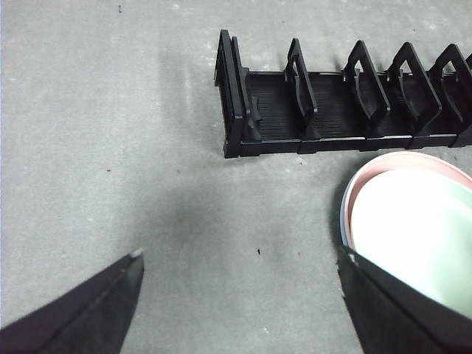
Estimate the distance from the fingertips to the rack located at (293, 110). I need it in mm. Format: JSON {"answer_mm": 329}
